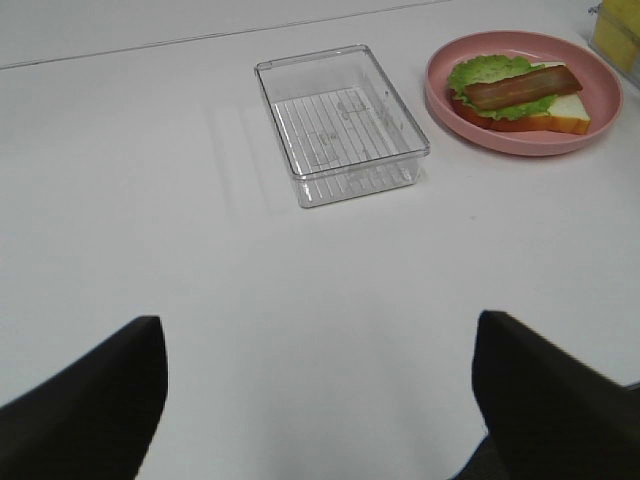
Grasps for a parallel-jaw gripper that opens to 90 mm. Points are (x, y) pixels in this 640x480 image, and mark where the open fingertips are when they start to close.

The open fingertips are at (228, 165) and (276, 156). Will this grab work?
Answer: No

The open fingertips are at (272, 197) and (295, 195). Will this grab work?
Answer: No

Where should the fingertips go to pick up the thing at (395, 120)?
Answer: [[367, 120], [416, 111]]

